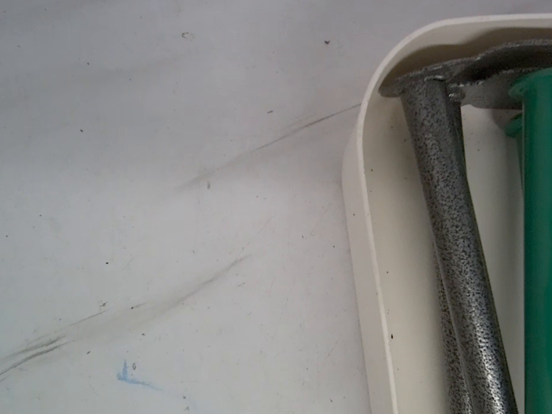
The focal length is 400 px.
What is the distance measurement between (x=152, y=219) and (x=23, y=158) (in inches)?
2.73

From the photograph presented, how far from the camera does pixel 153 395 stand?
221 mm

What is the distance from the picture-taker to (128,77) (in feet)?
0.769

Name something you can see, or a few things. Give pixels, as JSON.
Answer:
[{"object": "storage box", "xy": [368, 259]}]

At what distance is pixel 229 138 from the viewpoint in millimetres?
233

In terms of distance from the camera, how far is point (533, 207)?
0.169m

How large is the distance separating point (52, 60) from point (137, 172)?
6.8 centimetres

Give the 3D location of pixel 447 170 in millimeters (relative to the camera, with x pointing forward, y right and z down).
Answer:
(177, 81, -16)

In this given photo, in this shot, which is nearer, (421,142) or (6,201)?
(421,142)

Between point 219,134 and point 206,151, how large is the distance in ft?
0.037

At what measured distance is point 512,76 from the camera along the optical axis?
0.183 m

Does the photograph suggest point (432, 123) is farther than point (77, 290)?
No

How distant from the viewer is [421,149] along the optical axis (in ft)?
0.598

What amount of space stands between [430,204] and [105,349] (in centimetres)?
18.3

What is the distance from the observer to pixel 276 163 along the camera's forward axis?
0.233m

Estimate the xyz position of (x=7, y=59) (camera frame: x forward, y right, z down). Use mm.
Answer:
(233, -135, -69)

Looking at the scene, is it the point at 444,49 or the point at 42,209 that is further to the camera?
the point at 42,209

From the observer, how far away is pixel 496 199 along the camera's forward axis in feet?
0.761
